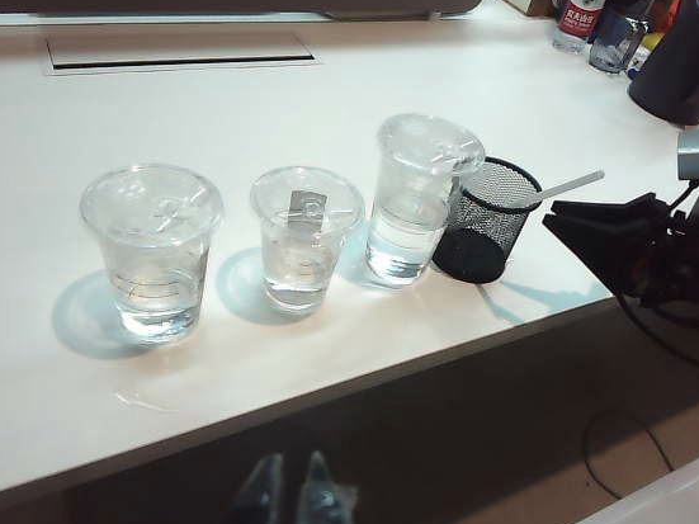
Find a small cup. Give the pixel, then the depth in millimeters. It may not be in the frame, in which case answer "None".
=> (305,241), 456 mm
